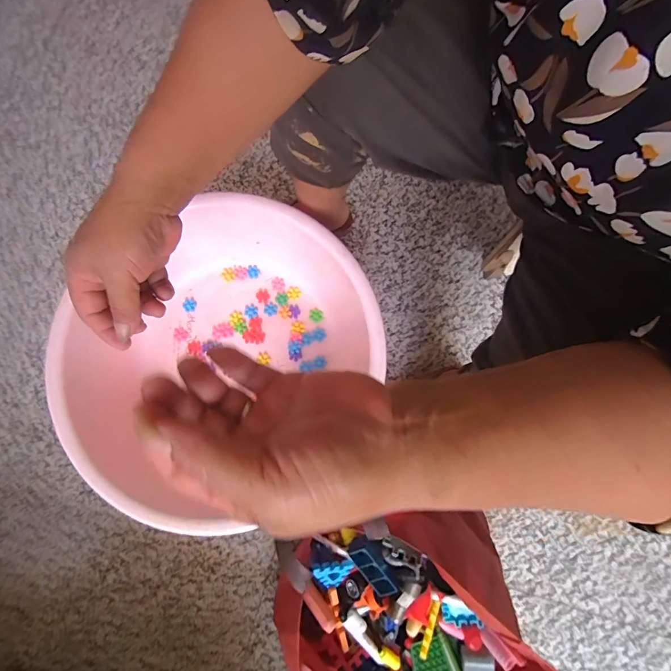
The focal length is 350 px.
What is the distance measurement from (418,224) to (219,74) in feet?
1.84

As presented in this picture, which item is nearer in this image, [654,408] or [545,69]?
[654,408]

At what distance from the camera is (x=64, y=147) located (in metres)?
0.71

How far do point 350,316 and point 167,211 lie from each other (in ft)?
1.56

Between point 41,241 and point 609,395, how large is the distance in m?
0.93

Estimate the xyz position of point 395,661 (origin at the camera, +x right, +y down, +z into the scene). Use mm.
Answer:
(71, 395, 458)

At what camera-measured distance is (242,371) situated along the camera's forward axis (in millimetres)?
198

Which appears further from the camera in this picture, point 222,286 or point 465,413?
point 222,286

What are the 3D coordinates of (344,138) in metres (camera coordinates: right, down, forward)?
(0.009, -0.218, 0.372)

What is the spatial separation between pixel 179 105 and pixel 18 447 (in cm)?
74.0

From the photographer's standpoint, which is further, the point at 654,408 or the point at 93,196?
the point at 93,196

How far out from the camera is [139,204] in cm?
22.7

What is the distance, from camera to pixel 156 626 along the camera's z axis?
634 mm

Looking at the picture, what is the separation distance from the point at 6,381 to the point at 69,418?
0.27 meters

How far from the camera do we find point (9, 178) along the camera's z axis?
27.43 inches

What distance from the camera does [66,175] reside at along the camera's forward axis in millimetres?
707

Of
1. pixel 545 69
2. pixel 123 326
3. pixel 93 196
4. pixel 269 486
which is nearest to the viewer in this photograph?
pixel 269 486

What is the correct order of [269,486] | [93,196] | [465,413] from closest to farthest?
[269,486]
[465,413]
[93,196]

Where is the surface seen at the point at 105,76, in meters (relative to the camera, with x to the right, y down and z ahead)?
(-0.531, -0.601, 0.739)

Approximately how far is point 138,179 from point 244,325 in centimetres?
46.5

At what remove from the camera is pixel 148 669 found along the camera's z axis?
0.63m

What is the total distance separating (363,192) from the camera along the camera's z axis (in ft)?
2.37

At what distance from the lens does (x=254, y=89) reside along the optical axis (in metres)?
0.25
